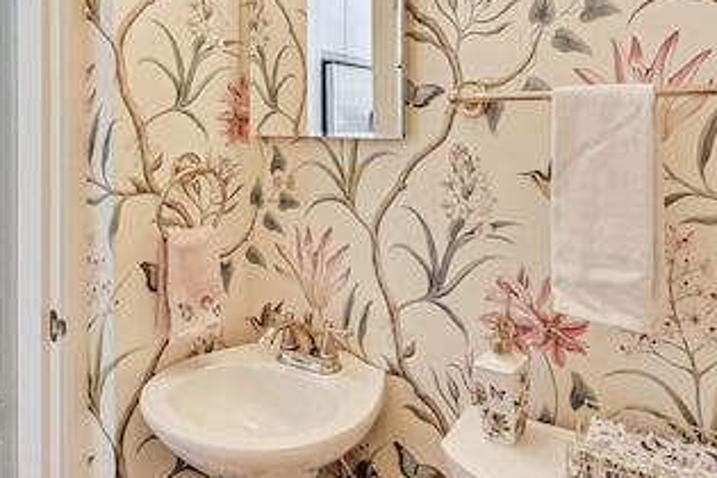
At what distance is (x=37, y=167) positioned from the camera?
1.16 m

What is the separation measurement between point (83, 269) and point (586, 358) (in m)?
0.94

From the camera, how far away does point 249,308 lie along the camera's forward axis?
4.70 feet

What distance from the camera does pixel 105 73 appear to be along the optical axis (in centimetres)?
112

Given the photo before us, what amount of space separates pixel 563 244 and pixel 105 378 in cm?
89

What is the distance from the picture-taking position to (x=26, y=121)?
45.9 inches

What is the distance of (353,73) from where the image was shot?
1.15 meters

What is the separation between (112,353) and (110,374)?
0.04 metres

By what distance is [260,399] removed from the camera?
132 cm

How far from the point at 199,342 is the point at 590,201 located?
0.89 m

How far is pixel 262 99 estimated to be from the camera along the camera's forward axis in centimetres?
131

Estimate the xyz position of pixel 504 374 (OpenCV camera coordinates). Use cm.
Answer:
(24, 21, 96)

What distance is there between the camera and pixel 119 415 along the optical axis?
122 cm

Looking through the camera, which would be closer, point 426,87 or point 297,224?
point 426,87

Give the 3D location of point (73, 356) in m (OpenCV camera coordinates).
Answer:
(-0.53, 0.21, 1.22)

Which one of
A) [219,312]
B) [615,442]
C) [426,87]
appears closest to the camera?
[615,442]

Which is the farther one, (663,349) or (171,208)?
(171,208)

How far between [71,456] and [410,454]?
0.64 meters

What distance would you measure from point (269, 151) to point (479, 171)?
1.75 feet

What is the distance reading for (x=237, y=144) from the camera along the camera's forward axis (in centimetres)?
133

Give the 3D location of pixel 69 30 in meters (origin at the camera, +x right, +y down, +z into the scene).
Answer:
(-0.54, -0.40, 1.12)

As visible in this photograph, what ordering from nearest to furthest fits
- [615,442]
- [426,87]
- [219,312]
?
1. [615,442]
2. [426,87]
3. [219,312]

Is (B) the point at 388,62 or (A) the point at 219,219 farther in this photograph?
(A) the point at 219,219
